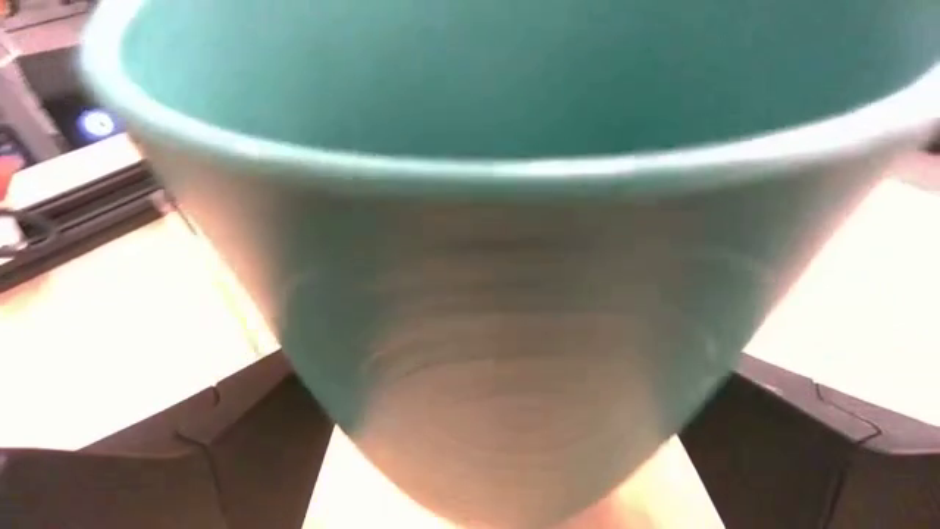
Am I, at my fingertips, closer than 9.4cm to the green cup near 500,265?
Yep.
